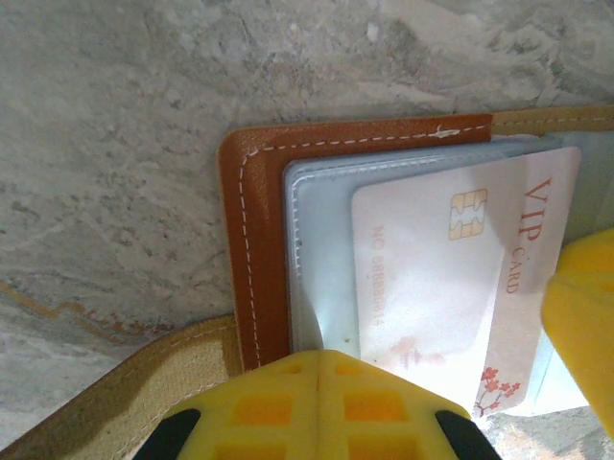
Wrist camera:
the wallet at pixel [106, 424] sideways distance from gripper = left by 4.1 cm
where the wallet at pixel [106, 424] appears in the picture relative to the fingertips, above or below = below
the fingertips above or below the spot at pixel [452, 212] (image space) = below
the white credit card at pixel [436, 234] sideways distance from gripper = right by 2.6 cm
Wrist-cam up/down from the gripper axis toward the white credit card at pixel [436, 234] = up
